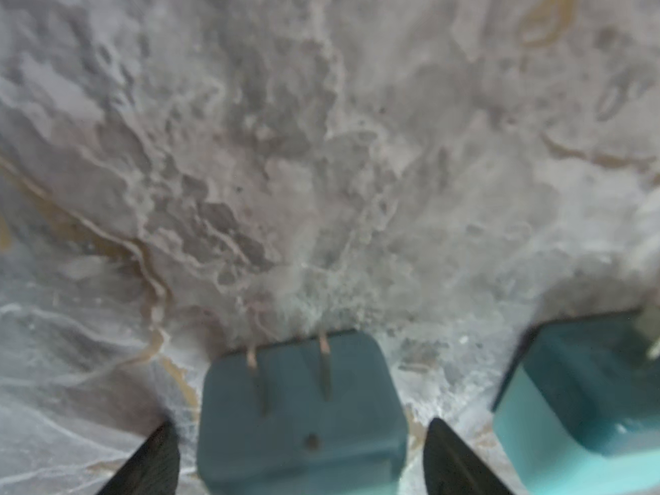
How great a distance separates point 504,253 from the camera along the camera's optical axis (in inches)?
3.19

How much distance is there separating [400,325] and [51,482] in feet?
0.37

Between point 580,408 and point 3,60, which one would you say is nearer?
point 3,60

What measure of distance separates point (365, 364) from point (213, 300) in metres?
0.04

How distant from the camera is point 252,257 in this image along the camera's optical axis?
2.64 inches

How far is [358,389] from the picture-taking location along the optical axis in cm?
7.5

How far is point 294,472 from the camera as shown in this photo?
0.217 feet

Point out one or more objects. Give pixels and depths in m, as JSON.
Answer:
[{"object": "teal plug", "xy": [299, 431], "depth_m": 0.070}]

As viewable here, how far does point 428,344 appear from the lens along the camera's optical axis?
95mm

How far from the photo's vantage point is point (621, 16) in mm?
57

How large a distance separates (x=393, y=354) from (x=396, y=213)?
1.67 inches

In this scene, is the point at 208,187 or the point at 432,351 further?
the point at 432,351

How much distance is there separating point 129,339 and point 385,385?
5.8cm

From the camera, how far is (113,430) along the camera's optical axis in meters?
0.09

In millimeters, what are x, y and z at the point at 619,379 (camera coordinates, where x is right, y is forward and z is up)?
(66, 84, -28)

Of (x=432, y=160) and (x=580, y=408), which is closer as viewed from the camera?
(x=432, y=160)

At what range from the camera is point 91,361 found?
0.07 meters

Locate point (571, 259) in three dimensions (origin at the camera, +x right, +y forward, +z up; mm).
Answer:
(58, 87, -3)
